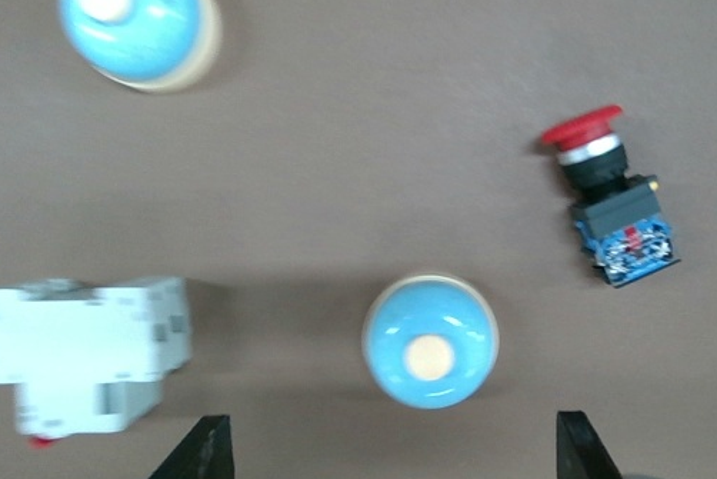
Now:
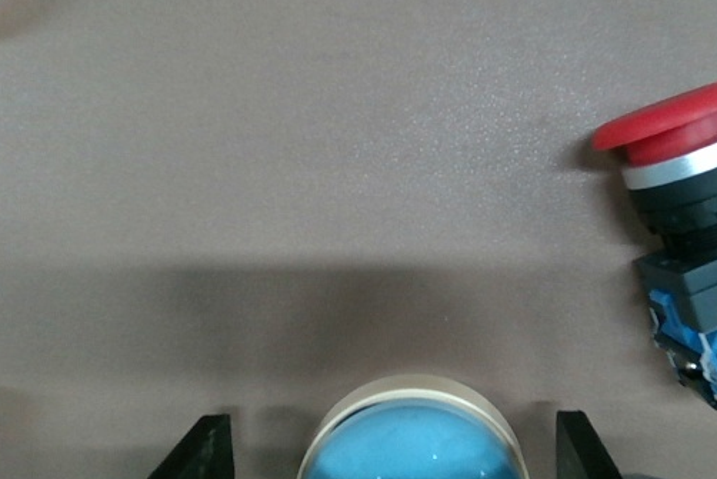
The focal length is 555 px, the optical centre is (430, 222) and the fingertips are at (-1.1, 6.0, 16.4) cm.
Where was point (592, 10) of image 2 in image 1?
[543, 62]
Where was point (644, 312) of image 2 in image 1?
[575, 236]
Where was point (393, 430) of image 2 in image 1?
[420, 293]
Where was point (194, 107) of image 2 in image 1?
[317, 125]
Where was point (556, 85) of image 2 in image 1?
[523, 106]
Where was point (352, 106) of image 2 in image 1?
[406, 122]
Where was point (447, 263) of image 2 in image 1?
[460, 210]
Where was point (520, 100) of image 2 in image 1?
[502, 116]
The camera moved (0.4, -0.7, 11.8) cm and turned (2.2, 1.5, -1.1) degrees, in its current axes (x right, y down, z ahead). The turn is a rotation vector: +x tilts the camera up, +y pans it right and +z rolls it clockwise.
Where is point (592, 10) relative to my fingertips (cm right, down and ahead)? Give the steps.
Same point in image 1: (543, 62)
Lens distortion: small
Corrected for the turn = (543, 62) rotated by (-2.2, -1.5, 1.1) degrees = (530, 88)
Disparity in y = 88 - 10 = 78 px
Pixels from centre = 88 - 222 = -134 px
Depth = (focal length * move down - pixels from centre * move ahead) / disparity = (555 * (-0.7) - (-134) * 11.8) / 78 = (-388.5 - (-1581.2)) / 78 = 1192.7 / 78 = 15.3 cm
Right of the camera = (x - centre x) * depth / focal length = (592 - 430) * 15.3 / 555 = 4.5 cm
Down from the camera = (y - centre y) * depth / focal length = (10 - 222) * 15.3 / 555 = -5.8 cm
From the fingertips = (right, down, depth) - fingertips = (4.5, -5.8, 15.3) - (-1.1, 6.0, 16.4) = (5.6, -11.8, -1.1) cm
Would the fingertips close on that exact spot? no
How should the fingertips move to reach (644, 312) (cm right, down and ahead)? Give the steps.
Same point in image 1: (575, 236)
Lens distortion: small
Corrected for the turn = (575, 236) rotated by (-2.2, -1.5, 1.1) degrees = (559, 260)
Disparity in x = 559 - 644 = -85 px
Pixels from centre = 559 - 430 = 129 px
Depth = (focal length * move right - pixels from centre * move ahead) / disparity = (555 * 0.4 - 129 * 11.8) / (-85) = (222 - 1522.2) / (-85) = -1300.2 / (-85) = 15.3 cm
Right of the camera = (x - centre x) * depth / focal length = (644 - 430) * 15.3 / 555 = 5.9 cm
Down from the camera = (y - centre y) * depth / focal length = (312 - 222) * 15.3 / 555 = 2.5 cm
From the fingertips = (right, down, depth) - fingertips = (5.9, 2.5, 15.3) - (-1.1, 6.0, 16.4) = (7.0, -3.5, -1.1) cm
Would the fingertips close on that exact spot? no
